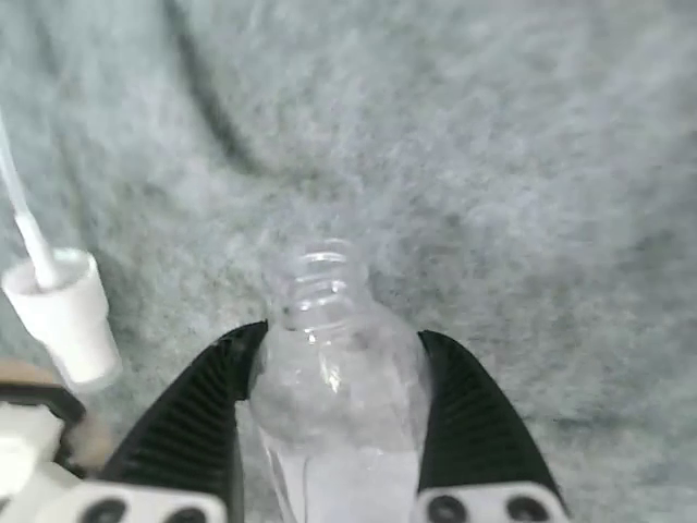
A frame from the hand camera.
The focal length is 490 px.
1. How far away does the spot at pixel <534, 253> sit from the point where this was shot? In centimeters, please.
13 centimeters
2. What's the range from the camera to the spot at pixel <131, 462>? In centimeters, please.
8 centimeters
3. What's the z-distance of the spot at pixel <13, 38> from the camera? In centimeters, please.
12 centimeters
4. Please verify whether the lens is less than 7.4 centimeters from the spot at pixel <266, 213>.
no
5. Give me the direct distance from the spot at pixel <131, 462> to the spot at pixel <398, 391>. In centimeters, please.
6 centimeters
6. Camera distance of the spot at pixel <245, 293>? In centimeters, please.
15 centimeters
